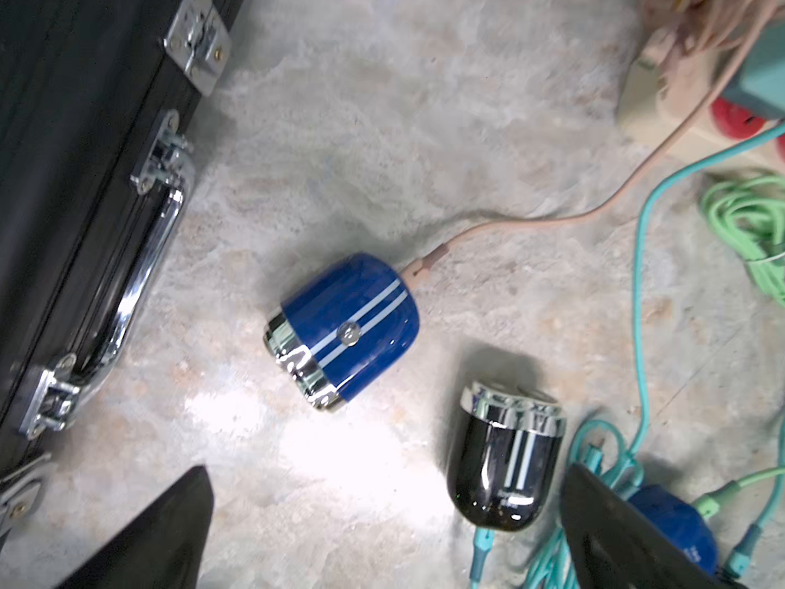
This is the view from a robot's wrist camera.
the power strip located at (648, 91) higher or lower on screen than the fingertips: higher
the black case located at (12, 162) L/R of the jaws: left
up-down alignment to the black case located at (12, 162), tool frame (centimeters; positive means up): 6.2
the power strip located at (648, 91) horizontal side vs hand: right
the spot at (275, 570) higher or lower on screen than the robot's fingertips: lower
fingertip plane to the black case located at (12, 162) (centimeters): 6.5
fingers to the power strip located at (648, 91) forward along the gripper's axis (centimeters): 15.9
